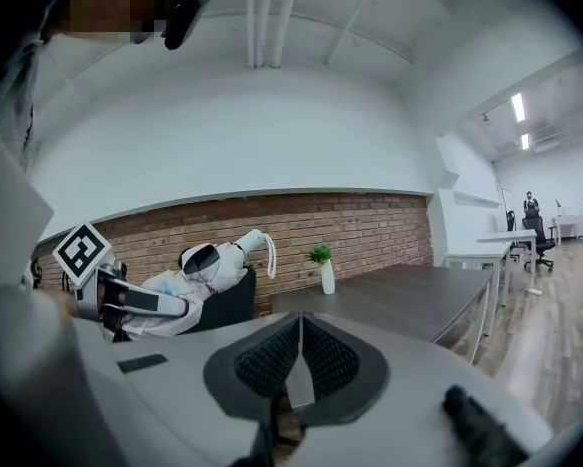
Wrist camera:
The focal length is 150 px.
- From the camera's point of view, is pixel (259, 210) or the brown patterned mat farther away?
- No brown patterned mat visible
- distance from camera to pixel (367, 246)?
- 117.8 centimetres
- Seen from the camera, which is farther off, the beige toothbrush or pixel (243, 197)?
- No beige toothbrush in view
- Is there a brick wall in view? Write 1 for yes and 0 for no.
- 1
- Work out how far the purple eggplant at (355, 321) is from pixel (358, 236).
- No purple eggplant in view
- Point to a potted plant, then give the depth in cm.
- (323, 266), 85.3 centimetres
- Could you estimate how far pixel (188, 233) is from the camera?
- 94.8 centimetres
